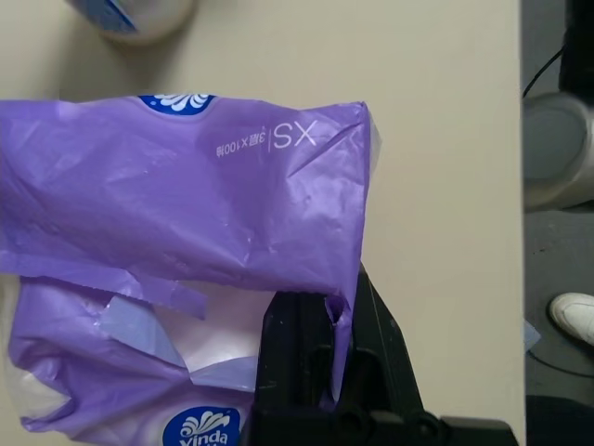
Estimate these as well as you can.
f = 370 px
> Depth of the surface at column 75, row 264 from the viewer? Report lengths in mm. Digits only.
96
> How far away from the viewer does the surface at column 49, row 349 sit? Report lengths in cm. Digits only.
9.8
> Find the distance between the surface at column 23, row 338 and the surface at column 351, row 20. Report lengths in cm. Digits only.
17.6
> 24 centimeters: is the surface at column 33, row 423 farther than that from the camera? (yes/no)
no
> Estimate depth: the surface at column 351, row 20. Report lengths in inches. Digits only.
6.7
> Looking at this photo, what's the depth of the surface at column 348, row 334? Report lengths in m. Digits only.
0.071
